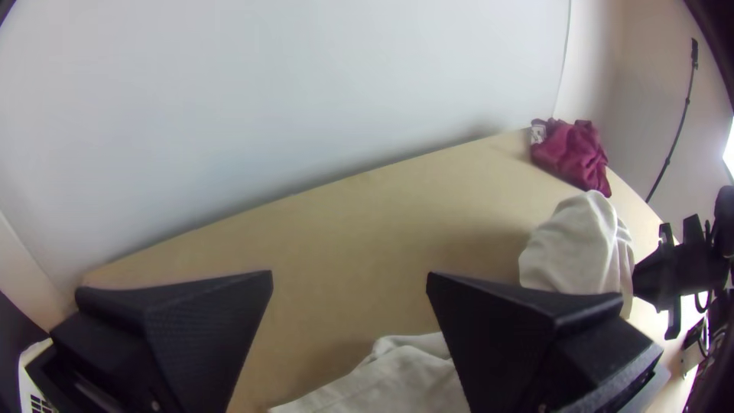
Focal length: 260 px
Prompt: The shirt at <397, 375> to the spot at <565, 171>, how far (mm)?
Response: 490 millimetres

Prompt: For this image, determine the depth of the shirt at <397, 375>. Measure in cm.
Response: 21.6 centimetres

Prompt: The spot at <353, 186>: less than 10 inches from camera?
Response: No

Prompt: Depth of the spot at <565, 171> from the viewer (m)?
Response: 0.395 metres

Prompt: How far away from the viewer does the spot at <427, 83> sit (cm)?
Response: 51.1 centimetres

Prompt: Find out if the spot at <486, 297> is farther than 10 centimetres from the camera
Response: No

